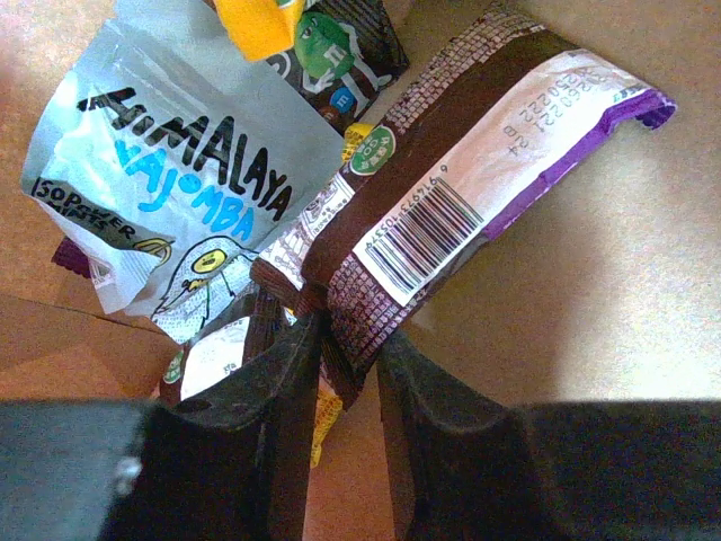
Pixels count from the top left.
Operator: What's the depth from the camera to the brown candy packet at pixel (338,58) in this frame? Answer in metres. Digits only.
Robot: 0.132
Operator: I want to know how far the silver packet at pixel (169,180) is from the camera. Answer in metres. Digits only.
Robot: 0.127
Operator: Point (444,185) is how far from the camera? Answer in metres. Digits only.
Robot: 0.111
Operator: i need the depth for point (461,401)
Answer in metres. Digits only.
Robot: 0.079
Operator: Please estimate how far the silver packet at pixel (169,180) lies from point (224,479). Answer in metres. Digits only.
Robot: 0.098
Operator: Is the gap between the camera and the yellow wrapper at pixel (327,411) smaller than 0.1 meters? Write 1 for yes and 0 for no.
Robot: 0
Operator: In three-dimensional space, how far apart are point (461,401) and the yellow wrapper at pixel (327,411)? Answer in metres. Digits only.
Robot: 0.080
